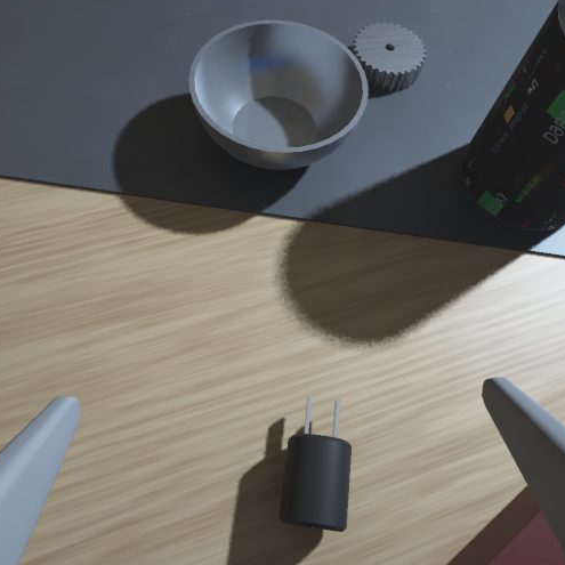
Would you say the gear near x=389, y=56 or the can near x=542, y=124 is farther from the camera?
gear
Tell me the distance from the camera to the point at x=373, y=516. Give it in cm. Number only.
22.4
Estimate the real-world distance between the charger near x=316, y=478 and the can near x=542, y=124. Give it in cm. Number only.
18.6
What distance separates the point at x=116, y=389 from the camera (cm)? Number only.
23.7
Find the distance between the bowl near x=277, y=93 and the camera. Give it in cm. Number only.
31.3
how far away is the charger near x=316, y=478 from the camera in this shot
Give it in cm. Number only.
20.2
